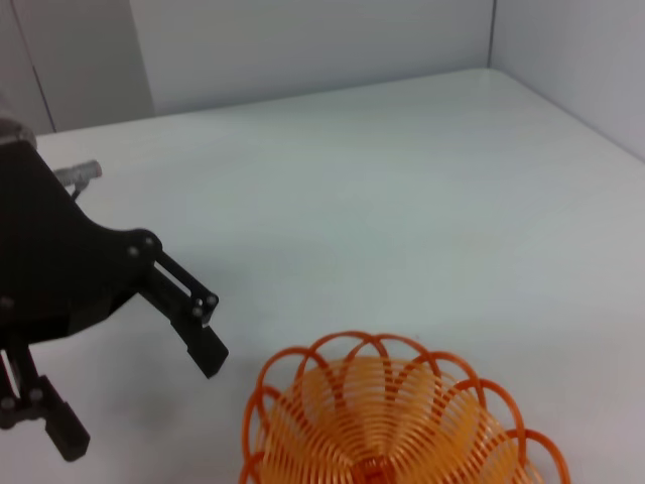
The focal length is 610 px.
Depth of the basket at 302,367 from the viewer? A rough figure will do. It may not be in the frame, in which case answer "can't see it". 30 centimetres
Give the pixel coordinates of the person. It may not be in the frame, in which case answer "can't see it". can't see it
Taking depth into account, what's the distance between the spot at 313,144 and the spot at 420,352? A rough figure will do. 33 centimetres
